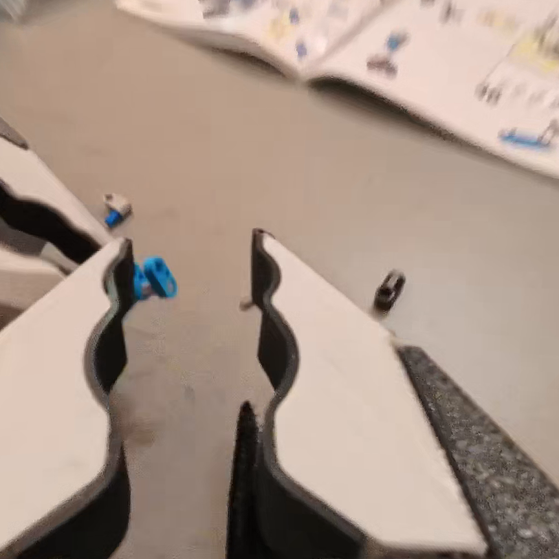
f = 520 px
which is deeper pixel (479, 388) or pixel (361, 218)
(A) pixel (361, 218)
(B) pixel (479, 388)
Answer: (A) pixel (361, 218)
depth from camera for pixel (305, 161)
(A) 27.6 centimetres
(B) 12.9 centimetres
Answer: (A) 27.6 centimetres
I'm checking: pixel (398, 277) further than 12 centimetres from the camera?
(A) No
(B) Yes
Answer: (B) Yes
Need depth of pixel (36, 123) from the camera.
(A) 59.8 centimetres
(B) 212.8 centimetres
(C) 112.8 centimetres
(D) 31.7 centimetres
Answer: (D) 31.7 centimetres
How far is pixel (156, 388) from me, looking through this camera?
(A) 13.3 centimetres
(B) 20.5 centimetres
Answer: (B) 20.5 centimetres
